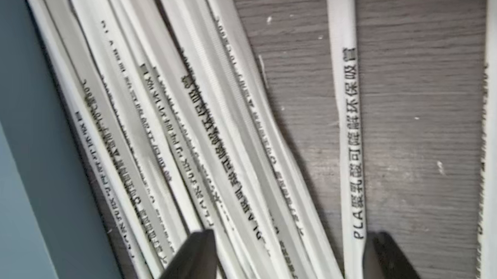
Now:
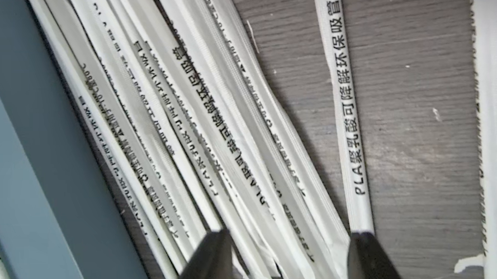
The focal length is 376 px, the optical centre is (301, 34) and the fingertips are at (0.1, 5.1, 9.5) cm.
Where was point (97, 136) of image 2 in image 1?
[91, 154]
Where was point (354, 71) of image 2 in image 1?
[363, 117]
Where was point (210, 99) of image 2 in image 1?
[215, 130]
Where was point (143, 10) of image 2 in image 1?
[153, 34]
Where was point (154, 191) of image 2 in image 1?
[146, 215]
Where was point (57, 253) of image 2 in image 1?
[37, 267]
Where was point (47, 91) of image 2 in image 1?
[44, 105]
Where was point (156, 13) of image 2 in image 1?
[166, 38]
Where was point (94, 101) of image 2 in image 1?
[91, 118]
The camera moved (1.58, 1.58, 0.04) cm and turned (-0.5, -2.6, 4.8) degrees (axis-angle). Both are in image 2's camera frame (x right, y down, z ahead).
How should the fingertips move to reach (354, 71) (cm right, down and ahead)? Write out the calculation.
Same point in image 1: (363, 117)
Lens distortion: small, but non-square pixels can throw off triangulation
Estimated depth ~ 18.0 cm
Right of the camera = (x - centre x) * depth / focal length = (354 - 301) * 18.0 / 376 = 2.5 cm
Down from the camera = (y - centre y) * depth / focal length = (71 - 34) * 18.0 / 376 = 1.8 cm
Offset = (right, down, depth) - fingertips = (2.5, 1.8, 18.0) - (0.1, 5.1, 9.5) = (2.4, -3.3, 8.5) cm
Would closing now pinch that exact spot? no
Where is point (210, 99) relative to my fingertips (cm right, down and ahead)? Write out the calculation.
Same point in image 1: (215, 130)
Lens distortion: small, but non-square pixels can throw off triangulation
Estimated depth ~ 20.0 cm
Right of the camera ~ -4.8 cm
Down from the camera ~ 3.2 cm
Offset = (right, down, depth) - fingertips = (-4.8, 3.2, 20.0) - (0.1, 5.1, 9.5) = (-4.9, -1.9, 10.5) cm
Would closing now pinch that exact spot? no
